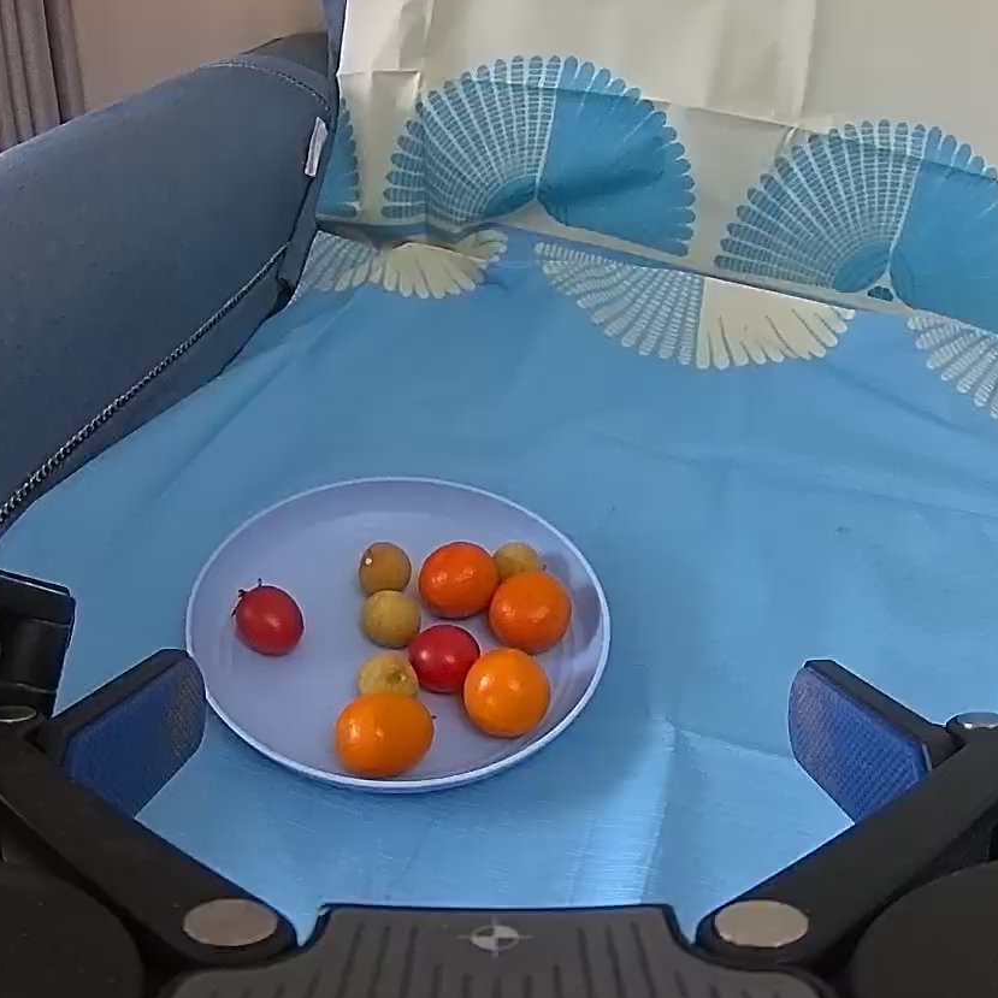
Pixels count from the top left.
If I'm looking through this camera, how far away is the orange fruit at (505, 695) (cm)?
From where the picture was taken, the orange fruit at (505, 695) is about 36.7 cm away.
What's the range from the camera to the small tan round fruit at (384, 565) (cm)?
The small tan round fruit at (384, 565) is at a depth of 43.4 cm.
Quick one: is the orange fruit at (505, 695) under 9 cm wide?
Yep.
